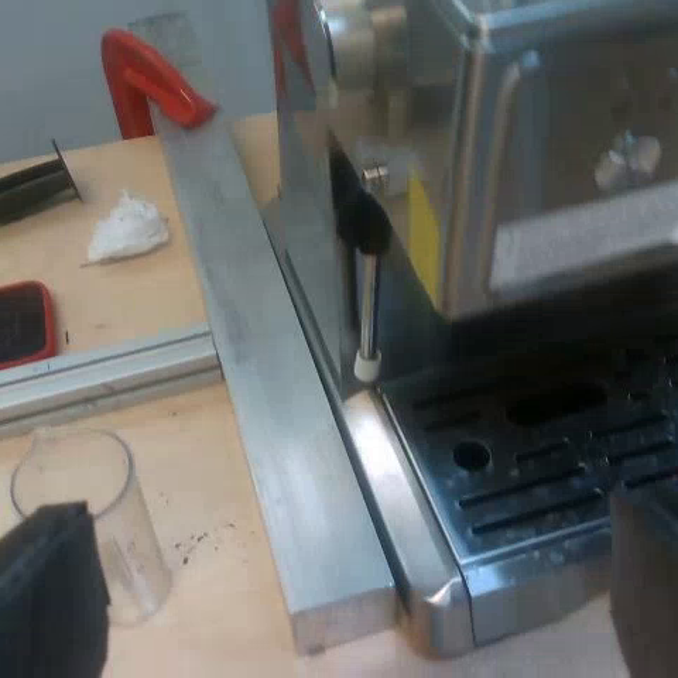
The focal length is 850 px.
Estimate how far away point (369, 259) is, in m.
0.38
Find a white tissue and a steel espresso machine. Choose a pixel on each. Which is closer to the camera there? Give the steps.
White tissue: pixel (133, 229), depth ≈ 60.7 cm
Steel espresso machine: pixel (519, 236), depth ≈ 24.2 cm
Compare the depths: 24.2 < 60.7
Closer to the camera: steel espresso machine
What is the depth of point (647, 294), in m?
0.47
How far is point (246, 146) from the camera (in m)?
0.69
